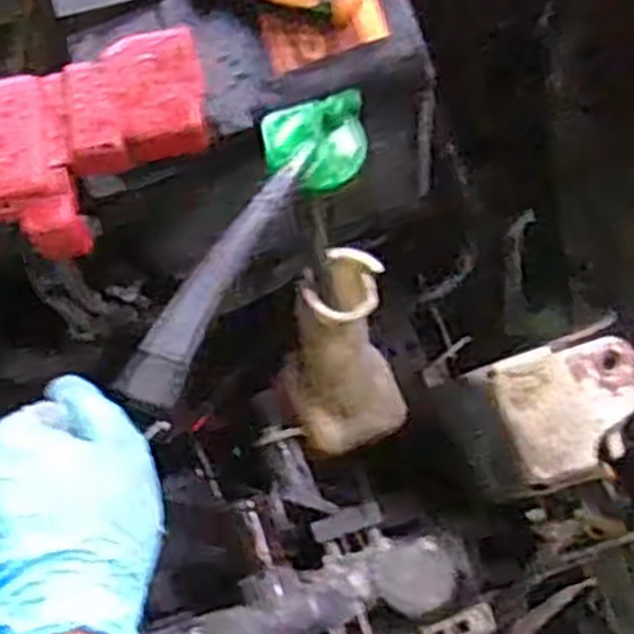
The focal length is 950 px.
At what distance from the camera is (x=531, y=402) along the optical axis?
17.70 inches

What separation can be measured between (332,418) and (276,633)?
126 mm

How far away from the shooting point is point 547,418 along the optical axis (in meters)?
0.447

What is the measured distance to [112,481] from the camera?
37.2 cm

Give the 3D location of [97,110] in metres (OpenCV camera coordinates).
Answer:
(-0.093, -0.086, 0.393)

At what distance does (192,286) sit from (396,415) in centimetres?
22.7

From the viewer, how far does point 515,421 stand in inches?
17.76

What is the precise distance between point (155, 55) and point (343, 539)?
0.836 feet

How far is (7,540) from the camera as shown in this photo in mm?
353

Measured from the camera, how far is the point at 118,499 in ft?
1.207

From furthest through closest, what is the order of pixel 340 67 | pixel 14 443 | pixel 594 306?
pixel 594 306
pixel 340 67
pixel 14 443

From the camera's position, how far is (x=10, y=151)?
39.0 cm

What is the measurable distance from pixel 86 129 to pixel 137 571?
18.3 centimetres

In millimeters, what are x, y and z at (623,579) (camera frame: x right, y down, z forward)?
(317, 279, 1041)

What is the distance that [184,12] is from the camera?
451 mm

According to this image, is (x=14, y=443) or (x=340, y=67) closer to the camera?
(x=14, y=443)

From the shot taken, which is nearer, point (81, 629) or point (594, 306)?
point (81, 629)

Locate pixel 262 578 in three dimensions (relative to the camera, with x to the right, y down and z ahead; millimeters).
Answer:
(-27, 127, 457)

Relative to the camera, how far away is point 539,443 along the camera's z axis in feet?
1.466

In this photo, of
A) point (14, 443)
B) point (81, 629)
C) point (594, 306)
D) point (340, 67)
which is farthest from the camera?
point (594, 306)

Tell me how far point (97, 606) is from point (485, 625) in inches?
9.40

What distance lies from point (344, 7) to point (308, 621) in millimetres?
284
